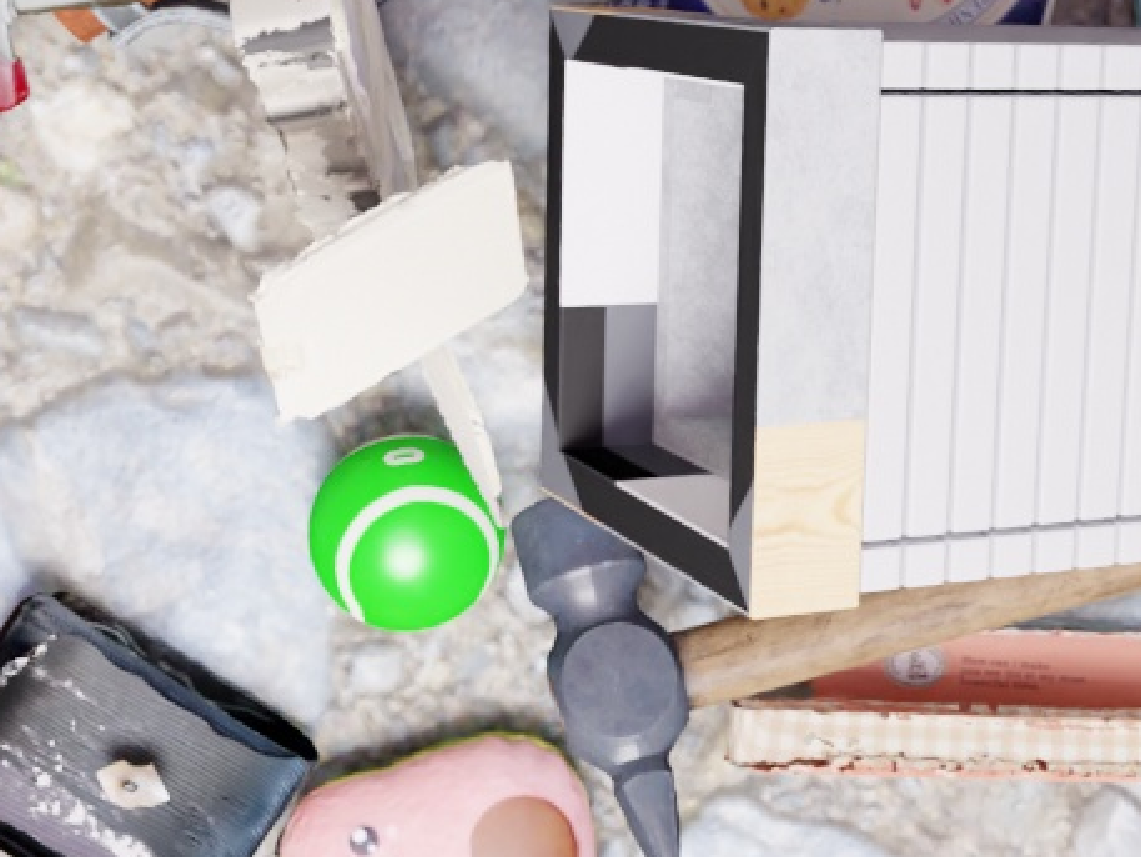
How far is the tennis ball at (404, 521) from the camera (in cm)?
76.1
